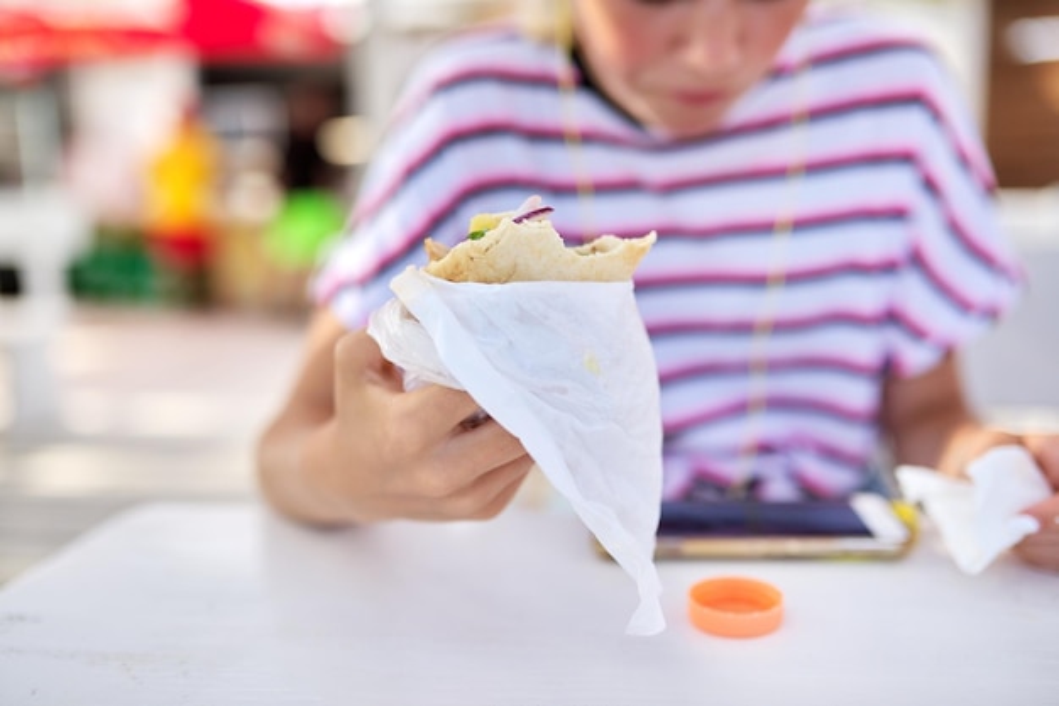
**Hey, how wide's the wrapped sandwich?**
roughly 96 millimeters

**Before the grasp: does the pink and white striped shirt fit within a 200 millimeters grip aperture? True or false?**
false

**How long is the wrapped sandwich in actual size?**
roughly 173 millimeters

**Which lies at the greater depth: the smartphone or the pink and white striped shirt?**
the pink and white striped shirt

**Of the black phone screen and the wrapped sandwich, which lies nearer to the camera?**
the wrapped sandwich

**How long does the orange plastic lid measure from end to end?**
roughly 41 millimeters

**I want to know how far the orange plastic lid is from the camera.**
roughly 656 millimeters

